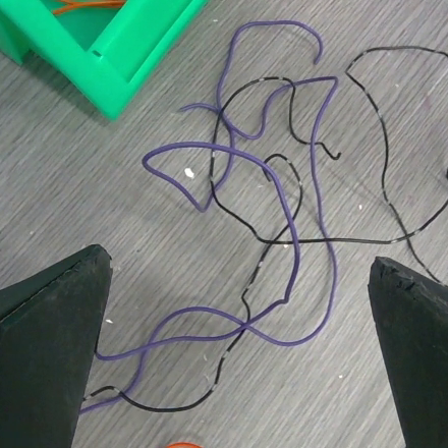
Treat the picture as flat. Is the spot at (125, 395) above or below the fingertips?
below
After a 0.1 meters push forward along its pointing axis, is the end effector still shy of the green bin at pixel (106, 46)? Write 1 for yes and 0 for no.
0
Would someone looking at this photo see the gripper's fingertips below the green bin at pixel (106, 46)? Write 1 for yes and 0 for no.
1
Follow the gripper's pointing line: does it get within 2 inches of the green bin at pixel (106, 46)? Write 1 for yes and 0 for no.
0
